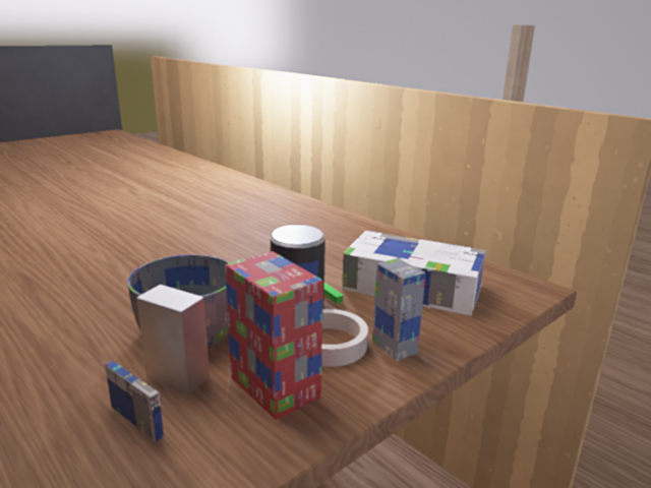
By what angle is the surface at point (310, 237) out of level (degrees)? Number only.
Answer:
2
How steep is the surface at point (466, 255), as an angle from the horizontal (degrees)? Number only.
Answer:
0
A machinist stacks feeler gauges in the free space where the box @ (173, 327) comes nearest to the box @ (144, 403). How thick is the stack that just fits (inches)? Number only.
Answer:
1.8
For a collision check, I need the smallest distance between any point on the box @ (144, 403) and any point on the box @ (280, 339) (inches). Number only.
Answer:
3.8
